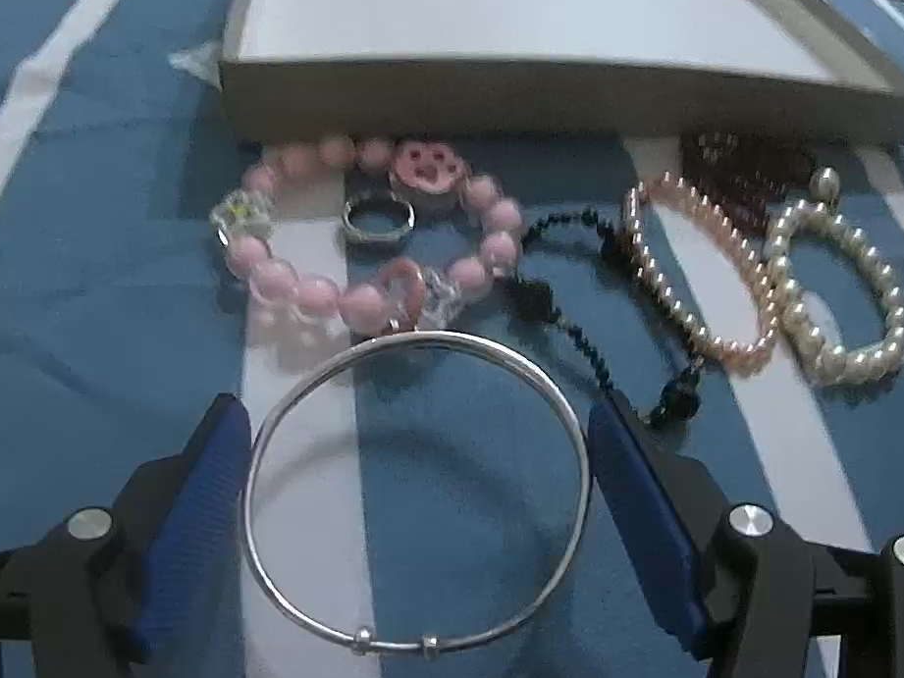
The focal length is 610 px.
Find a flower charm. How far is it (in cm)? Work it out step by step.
Location: (240, 213)
Edge pixels: (209, 220), (272, 211)
Size in pixels = √((272 - 209)² + (220 - 211)²) = 64 px
True size ≈ 1.9 cm
Distance from the camera = focal length · true size / size in pixels = 610 · 1.9 / 64 = 18.1 cm
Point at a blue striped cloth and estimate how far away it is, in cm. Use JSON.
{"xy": [1, 155], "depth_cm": 19.5}
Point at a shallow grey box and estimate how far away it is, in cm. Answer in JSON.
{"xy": [377, 14], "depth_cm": 26.9}
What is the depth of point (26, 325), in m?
0.15
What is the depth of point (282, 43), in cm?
24.6
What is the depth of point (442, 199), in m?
0.18
